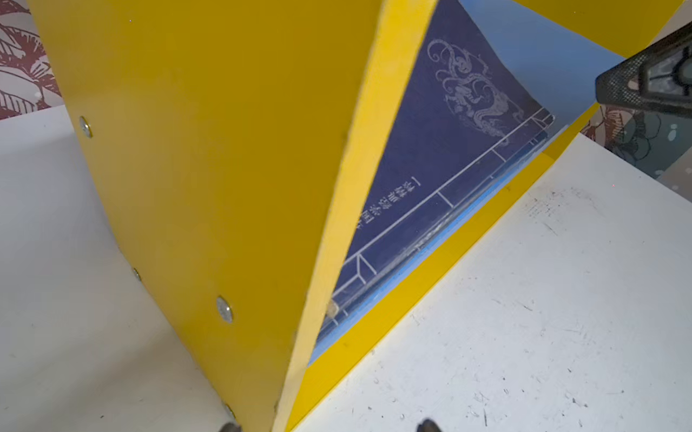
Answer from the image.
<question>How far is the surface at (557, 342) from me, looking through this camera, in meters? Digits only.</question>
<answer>0.344</answer>
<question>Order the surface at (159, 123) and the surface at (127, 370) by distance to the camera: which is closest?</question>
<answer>surface at (159, 123)</answer>
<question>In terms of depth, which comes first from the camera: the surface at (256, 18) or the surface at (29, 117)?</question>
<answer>surface at (256, 18)</answer>
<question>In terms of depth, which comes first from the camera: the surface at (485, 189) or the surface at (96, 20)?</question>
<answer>surface at (96, 20)</answer>
